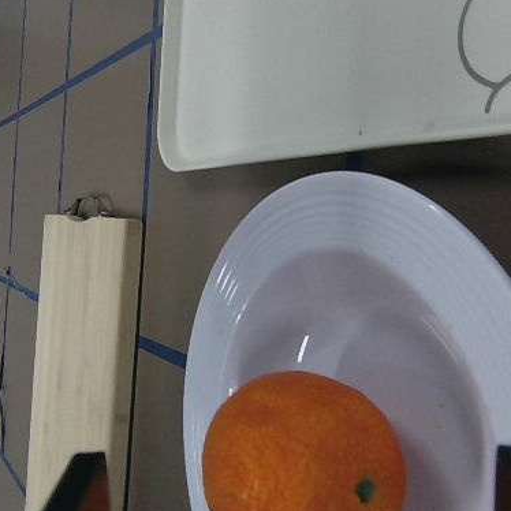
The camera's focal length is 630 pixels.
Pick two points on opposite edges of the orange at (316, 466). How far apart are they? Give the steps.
Physical size ≈ 7.4 cm
Edges: (202, 466), (403, 466)
Size in the image = 403 - 202 = 201 px
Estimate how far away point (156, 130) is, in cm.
47.6
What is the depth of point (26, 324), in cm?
78.2
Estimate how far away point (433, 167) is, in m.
0.246
